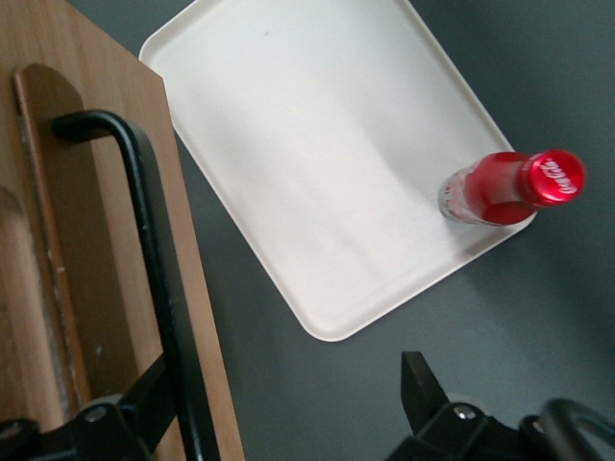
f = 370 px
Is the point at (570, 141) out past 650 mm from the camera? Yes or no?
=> no
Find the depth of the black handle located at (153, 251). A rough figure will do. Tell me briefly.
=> It's roughly 123 mm from the lens.
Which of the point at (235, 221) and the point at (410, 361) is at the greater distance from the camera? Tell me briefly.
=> Probably the point at (235, 221).
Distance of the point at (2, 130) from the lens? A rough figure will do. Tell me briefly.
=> I'd say 122 mm.
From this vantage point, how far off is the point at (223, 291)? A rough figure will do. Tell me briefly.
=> Depth: 409 mm.
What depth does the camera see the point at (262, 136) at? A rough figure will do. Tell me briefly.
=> Estimated at 394 mm.
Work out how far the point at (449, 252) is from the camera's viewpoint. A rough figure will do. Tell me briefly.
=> I'd estimate 376 mm.
